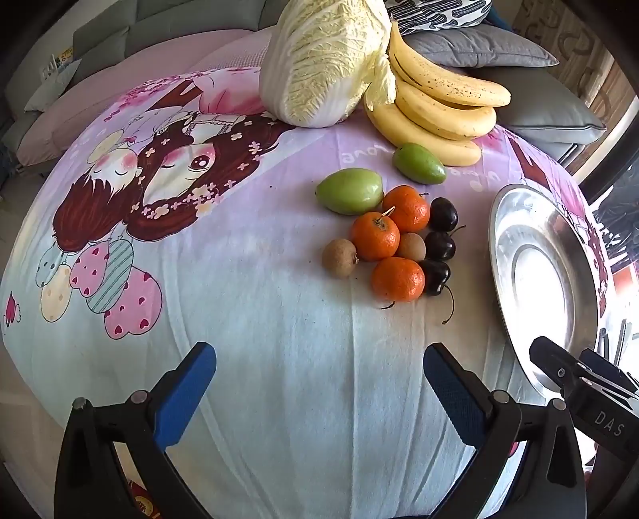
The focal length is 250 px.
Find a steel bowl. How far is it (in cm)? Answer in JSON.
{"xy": [526, 242], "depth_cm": 20.9}
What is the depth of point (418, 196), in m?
0.179
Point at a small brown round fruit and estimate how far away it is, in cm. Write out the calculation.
Location: (340, 260)
Edge pixels: (331, 274), (348, 240)
Size in the image = sqrt((348 - 331)^2 + (274 - 240)^2) = 38 px
True size: about 2.6 cm
Distance from the camera = focal length * true size / size in the image = 250 * 2.6 / 38 = 17.1 cm
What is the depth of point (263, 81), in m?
0.186
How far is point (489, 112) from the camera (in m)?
0.200
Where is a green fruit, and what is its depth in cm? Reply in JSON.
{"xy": [354, 190], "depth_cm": 17.7}
